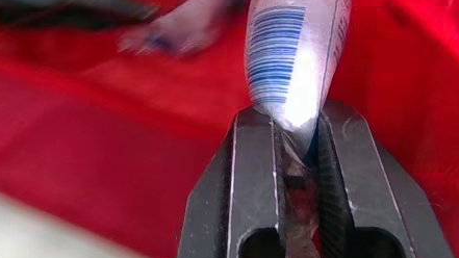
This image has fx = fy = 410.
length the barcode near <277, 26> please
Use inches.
My estimate is 0.8in.
